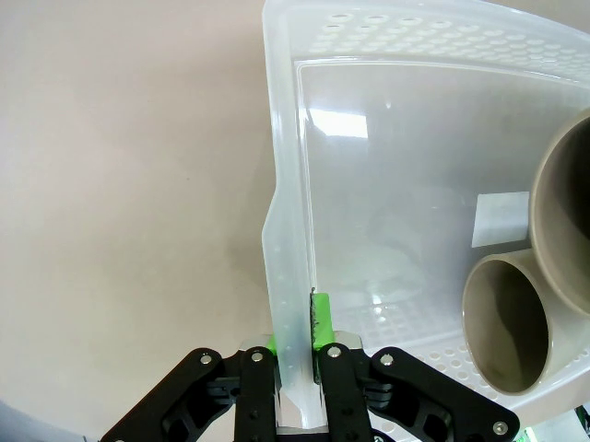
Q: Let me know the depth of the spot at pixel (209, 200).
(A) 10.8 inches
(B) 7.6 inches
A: B
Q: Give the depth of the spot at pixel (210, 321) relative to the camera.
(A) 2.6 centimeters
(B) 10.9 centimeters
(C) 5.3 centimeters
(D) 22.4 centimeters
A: D
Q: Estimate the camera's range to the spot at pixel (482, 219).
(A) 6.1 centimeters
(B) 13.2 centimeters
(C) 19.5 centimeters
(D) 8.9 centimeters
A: C
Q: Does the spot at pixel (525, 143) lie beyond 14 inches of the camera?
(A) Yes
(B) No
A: B
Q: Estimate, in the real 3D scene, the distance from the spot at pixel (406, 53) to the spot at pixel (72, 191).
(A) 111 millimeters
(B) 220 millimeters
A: B
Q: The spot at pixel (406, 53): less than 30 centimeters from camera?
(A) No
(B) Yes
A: B
